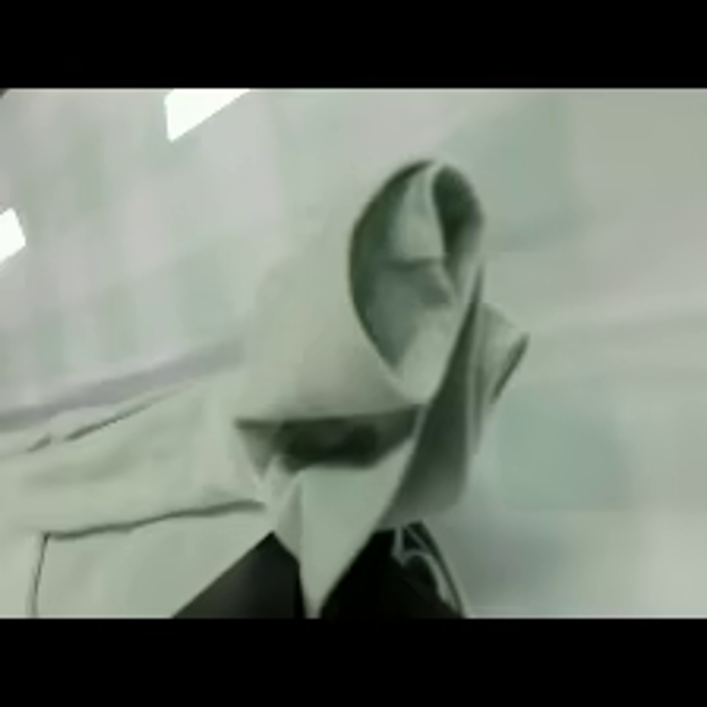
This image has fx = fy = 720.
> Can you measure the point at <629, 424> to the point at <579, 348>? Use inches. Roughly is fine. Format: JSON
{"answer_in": 1}
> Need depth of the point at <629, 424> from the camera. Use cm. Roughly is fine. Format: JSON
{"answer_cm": 19}
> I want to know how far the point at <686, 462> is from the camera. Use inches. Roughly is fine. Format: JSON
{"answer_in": 7}
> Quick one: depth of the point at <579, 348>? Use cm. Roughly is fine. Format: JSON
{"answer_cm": 20}
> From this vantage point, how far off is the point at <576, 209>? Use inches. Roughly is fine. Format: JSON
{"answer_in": 8}
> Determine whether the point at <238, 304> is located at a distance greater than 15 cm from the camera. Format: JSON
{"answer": true}
